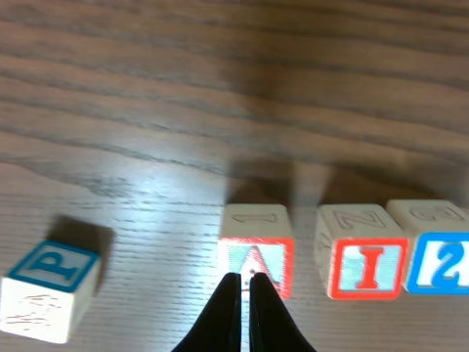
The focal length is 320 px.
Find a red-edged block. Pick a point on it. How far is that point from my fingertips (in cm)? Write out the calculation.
Where the fingertips would meet: pixel (239, 289), depth ≈ 9.5 cm
Red-edged block: pixel (369, 258), depth ≈ 12.4 cm
Ahead = object depth - fingertip depth = 12.4 - 9.5 = 2.9 cm
Right of the fingertips ≈ 5.1 cm
Down from the fingertips ≈ -0.2 cm
Total distance = sqrt(ahead^2 + right^2 + down^2) = sqrt(2.9^2 + 5.1^2 + (-0.2)^2) = 5.9 cm
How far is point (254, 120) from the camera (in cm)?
13.7
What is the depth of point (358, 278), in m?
0.127
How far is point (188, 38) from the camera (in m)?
0.125
